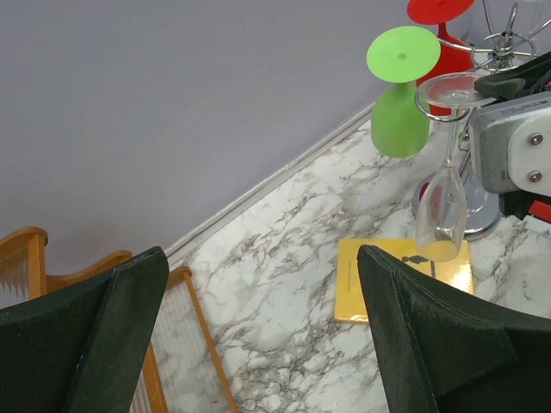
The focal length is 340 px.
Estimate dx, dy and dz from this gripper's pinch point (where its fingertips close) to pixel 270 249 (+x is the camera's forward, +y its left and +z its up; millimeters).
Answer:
(525, 9, -59)

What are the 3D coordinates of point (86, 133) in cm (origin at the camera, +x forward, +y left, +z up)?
(49.4, 28.4, 11.4)

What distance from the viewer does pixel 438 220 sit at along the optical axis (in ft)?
1.22

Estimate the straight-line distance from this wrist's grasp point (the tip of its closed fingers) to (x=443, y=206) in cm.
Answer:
28.5

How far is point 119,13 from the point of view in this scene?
421 millimetres

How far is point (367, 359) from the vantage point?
20.85 inches

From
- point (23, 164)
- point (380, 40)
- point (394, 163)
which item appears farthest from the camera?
point (394, 163)

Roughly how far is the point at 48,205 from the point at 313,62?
521 millimetres

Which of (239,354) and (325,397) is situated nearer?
(325,397)

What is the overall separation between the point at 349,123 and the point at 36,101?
595mm

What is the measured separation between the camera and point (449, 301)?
84 mm

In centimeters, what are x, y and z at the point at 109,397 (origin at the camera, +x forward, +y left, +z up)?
(9.7, 4.9, -5.4)

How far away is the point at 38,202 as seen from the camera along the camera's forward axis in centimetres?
52.1

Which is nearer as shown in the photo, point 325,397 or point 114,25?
point 114,25

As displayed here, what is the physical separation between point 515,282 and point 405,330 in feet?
1.80

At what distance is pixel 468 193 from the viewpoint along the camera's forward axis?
0.60 m

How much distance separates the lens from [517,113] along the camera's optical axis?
15.8 cm

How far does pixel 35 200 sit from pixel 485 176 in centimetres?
59.1

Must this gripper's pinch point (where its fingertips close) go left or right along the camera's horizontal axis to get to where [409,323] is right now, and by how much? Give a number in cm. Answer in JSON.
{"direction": "right", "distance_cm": 4.4}

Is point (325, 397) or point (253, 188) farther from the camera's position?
point (253, 188)

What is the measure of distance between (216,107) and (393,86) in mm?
302

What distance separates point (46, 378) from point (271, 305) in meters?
0.56

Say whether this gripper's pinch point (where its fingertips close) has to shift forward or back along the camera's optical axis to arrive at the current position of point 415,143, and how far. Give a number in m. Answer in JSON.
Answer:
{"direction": "forward", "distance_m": 0.319}

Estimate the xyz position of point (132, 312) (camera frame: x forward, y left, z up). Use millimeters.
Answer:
(112, 49, -34)

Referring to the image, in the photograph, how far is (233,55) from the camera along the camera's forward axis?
0.54m

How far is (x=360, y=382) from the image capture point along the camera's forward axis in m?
0.52

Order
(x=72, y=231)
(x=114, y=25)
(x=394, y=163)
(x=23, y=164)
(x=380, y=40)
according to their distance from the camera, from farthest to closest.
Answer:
(x=394, y=163) → (x=72, y=231) → (x=23, y=164) → (x=114, y=25) → (x=380, y=40)
